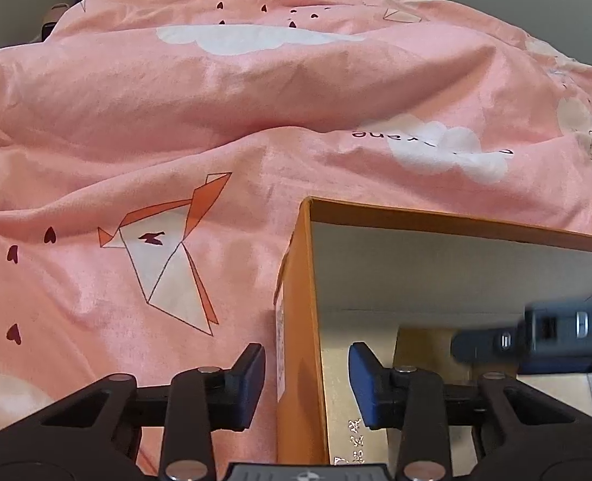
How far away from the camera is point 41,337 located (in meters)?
0.20

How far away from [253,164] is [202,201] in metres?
0.05

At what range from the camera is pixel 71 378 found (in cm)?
19.6

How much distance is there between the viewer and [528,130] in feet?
1.40

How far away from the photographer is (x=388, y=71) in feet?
1.25

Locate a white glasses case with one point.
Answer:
[346, 415]

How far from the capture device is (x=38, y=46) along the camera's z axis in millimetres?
300

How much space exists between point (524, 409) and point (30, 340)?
0.24 meters

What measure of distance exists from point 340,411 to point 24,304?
8.17 inches

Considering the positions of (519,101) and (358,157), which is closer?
(358,157)

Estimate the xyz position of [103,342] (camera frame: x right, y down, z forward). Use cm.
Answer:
(-12.0, 6.3, 22.7)

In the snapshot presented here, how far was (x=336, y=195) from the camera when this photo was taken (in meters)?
0.34

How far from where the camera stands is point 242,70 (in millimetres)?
336

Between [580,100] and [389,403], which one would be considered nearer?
[389,403]

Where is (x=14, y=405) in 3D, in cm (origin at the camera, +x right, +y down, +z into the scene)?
(-14.3, 8.1, 15.5)

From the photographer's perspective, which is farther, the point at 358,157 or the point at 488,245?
the point at 358,157

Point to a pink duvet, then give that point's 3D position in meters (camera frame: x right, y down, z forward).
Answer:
(142,110), at (-0.128, -0.109, 0.310)

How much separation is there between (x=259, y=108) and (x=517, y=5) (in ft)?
6.18

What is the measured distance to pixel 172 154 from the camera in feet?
1.08
